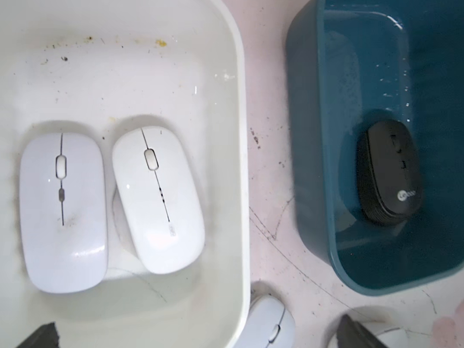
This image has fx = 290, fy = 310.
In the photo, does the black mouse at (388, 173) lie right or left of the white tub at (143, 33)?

right

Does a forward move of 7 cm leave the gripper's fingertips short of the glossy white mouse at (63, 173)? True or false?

true

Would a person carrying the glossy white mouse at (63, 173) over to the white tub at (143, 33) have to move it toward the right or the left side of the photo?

right

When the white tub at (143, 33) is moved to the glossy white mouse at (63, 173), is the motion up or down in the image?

down

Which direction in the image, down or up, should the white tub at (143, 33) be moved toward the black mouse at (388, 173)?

down

